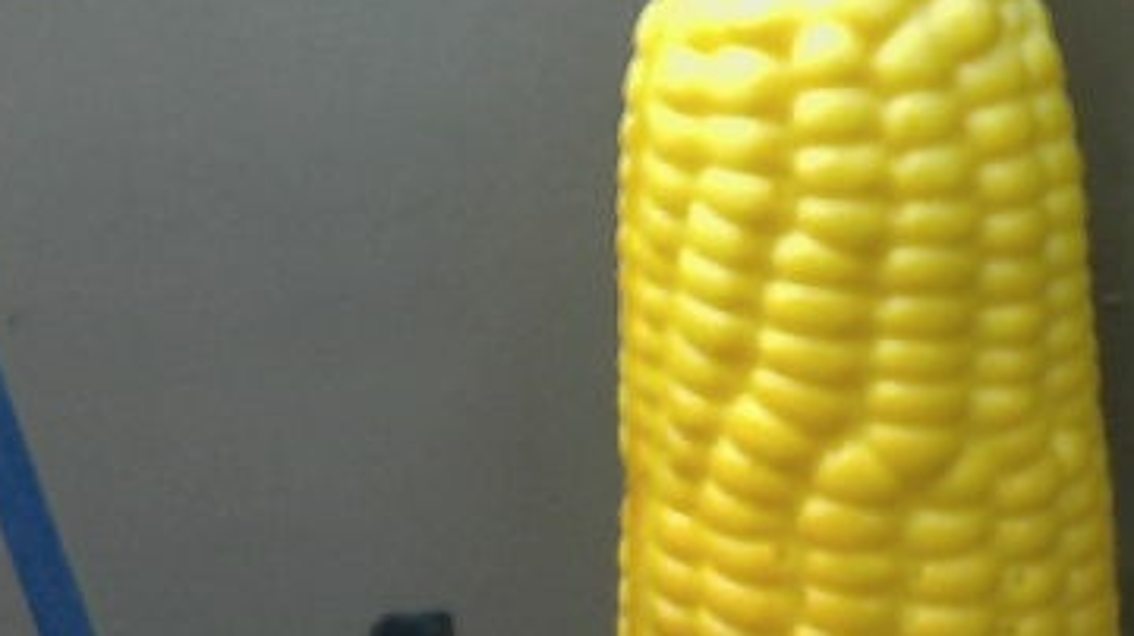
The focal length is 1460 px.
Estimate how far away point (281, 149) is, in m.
0.17
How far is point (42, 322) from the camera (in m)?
0.19
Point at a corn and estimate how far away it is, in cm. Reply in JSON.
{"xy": [864, 401], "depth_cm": 11.6}
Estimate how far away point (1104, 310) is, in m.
0.15
